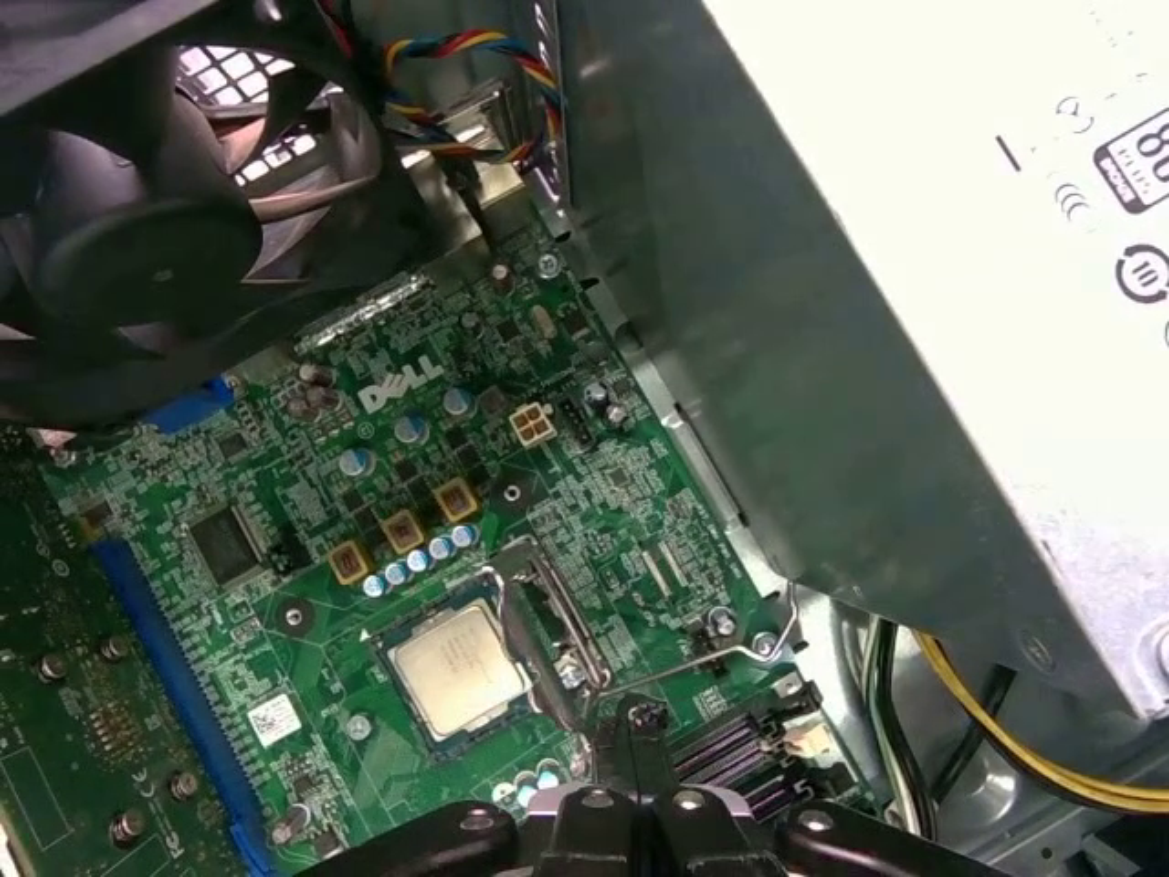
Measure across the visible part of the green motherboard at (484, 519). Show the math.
Actual size ≈ 15.9 cm
Edges: (203, 689), (657, 416)
Size in the image = √((657 - 203)² + (689 - 416)²) = 530 px
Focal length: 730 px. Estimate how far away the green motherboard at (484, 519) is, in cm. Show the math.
Depth = focal length · actual size / size in the image = 730 · 15.9 / 530 = 21.9 cm
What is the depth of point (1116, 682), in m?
0.076
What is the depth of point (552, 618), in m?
0.214
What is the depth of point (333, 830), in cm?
21.1
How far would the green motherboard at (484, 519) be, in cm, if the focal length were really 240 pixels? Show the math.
Depth = focal length · actual size / size in the image = 240 · 15.9 / 530 = 7.2 cm
